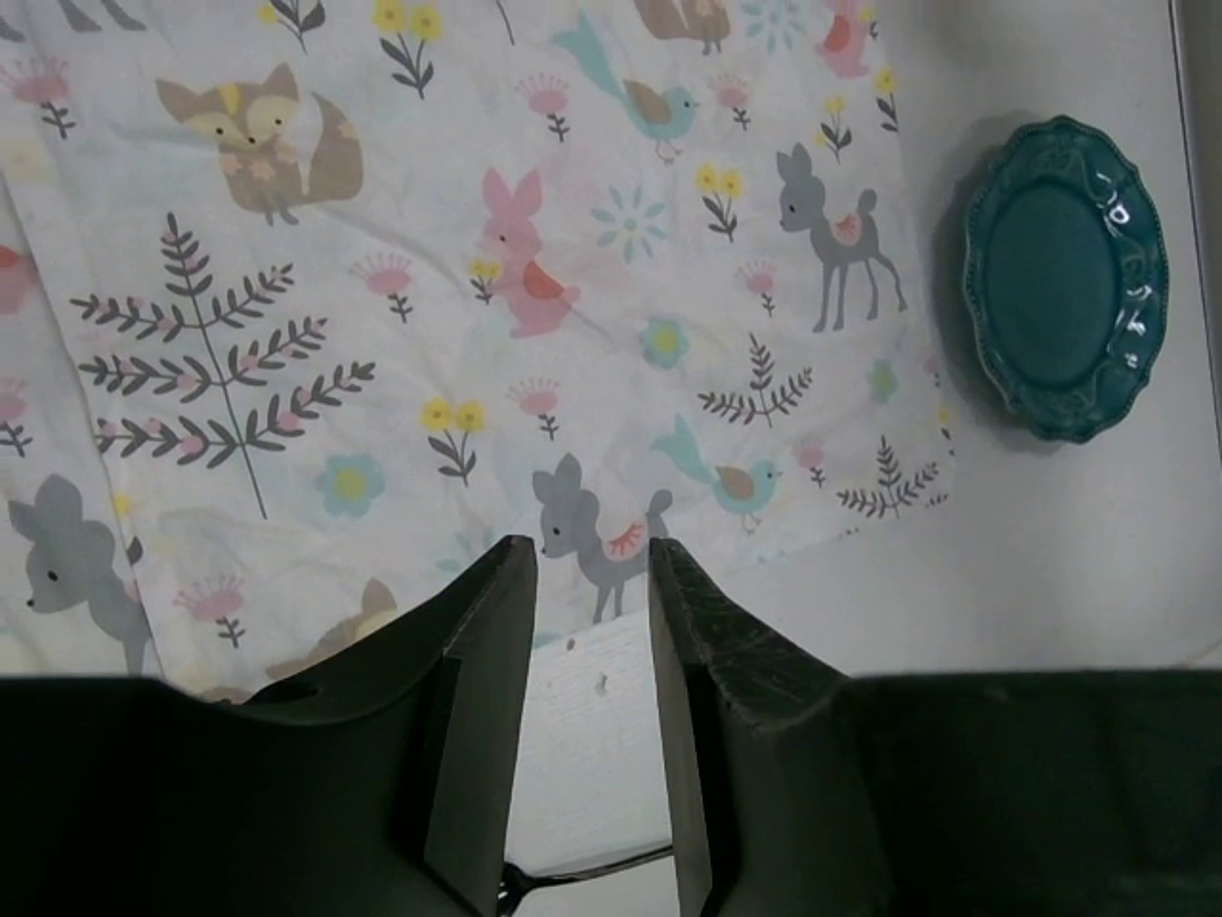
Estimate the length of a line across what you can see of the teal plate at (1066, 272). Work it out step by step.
Physical span ≈ 20.3 cm
Edge pixels: (1066, 117), (1066, 440)
Span in pixels = 440 − 117 = 323 px
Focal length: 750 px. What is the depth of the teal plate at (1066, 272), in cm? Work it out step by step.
Distance from the camera = focal length × physical span / span in pixels = 750 × 20.3 / 323 = 47.1 cm
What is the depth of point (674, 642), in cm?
9.8
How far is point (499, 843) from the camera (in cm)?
11.8
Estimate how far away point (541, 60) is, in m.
0.339
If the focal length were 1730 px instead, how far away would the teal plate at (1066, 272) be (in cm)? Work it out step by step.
Distance from the camera = focal length × physical span / span in pixels = 1730 × 20.3 / 323 = 108.7 cm
